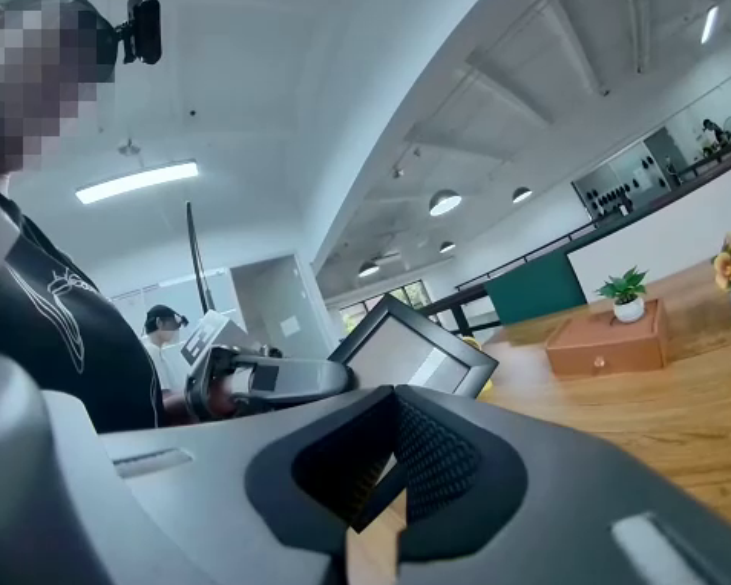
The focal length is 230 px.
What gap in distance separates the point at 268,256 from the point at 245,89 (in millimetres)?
2045

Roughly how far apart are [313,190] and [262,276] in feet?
5.073

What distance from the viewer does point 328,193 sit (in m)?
2.363

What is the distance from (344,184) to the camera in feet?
6.608

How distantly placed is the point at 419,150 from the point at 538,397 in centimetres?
392.9

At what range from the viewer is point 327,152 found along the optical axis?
2.138m

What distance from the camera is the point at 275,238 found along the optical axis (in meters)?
3.215

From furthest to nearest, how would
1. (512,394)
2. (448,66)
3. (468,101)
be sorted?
(468,101), (448,66), (512,394)

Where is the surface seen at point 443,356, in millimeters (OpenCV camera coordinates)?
(55, 47, 158)

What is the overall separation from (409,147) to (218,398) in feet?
13.118

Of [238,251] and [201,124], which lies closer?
[201,124]

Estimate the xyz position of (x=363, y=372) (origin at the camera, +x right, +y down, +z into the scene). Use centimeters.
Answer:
(-0.2, 6.2, 17.6)

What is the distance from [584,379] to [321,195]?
2743 millimetres

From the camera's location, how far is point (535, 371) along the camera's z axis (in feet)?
1.542

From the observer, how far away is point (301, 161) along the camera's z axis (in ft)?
9.098

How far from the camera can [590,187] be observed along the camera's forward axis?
374.4 centimetres

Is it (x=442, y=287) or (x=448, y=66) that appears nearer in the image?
(x=448, y=66)

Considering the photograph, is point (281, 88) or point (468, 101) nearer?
point (281, 88)

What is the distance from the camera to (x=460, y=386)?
142 millimetres

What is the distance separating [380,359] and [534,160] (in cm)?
650.9

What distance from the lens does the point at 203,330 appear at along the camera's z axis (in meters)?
0.228

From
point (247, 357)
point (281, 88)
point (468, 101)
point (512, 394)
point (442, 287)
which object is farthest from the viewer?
point (442, 287)

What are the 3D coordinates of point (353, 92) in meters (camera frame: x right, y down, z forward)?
(-0.146, -1.598, 1.495)
